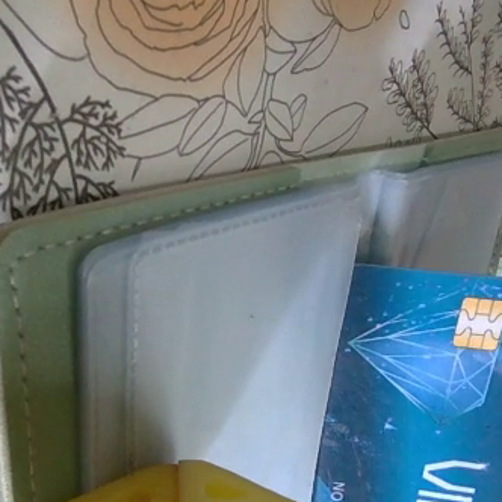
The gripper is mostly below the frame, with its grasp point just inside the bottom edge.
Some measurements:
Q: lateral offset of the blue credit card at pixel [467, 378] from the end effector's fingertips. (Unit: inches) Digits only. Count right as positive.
+2.3

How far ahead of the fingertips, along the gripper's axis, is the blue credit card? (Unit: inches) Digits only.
1.1

